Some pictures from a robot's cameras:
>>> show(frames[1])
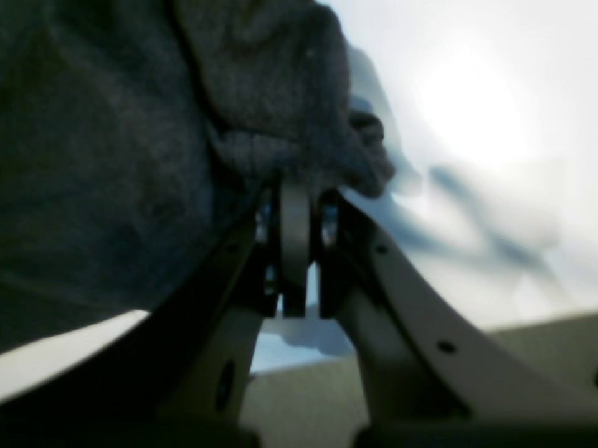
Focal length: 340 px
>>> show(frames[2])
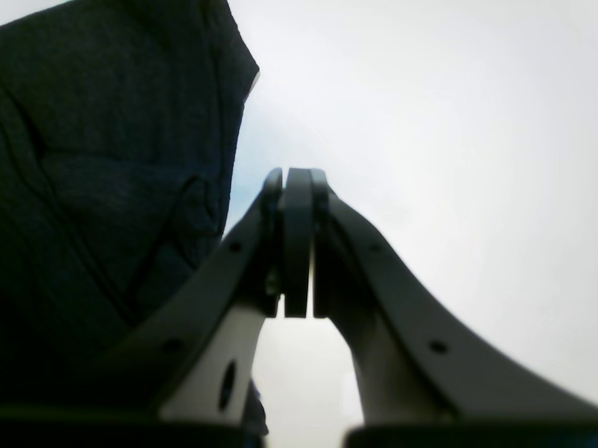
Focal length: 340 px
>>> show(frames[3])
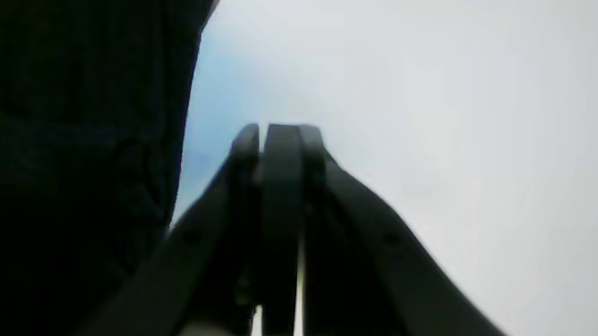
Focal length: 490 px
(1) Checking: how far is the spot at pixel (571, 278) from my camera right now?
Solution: approximately 21.1 centimeters
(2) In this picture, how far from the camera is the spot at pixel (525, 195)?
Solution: approximately 20.5 centimeters
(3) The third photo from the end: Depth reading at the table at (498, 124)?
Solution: approximately 11.2 centimeters
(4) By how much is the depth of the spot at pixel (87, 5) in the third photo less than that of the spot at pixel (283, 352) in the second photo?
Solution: 2.8 centimeters
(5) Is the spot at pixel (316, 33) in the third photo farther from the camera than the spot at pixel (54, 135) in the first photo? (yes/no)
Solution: yes
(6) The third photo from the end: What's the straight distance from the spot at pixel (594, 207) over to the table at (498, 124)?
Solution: approximately 4.4 centimeters
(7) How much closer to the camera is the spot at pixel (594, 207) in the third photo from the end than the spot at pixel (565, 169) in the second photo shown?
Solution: 9.1 centimeters
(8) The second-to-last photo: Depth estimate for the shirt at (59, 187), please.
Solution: approximately 17.6 centimeters
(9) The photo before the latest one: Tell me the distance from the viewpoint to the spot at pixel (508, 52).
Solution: approximately 19.0 centimeters
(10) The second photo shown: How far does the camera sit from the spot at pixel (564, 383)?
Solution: approximately 22.7 centimeters
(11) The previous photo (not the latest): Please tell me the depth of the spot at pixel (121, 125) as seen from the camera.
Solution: approximately 17.4 centimeters
